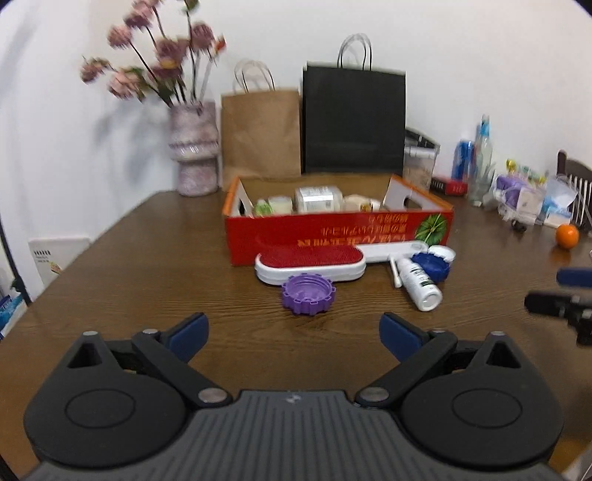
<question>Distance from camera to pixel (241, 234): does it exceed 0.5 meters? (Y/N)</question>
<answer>N</answer>
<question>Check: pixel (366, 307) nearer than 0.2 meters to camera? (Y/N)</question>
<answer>N</answer>
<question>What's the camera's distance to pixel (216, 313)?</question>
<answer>0.275 meters</answer>
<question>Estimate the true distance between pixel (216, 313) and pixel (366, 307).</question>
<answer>0.158 meters</answer>
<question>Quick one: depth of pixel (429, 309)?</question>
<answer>0.267 meters</answer>
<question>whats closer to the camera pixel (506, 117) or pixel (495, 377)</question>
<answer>pixel (495, 377)</answer>
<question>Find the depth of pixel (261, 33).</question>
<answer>0.581 meters</answer>
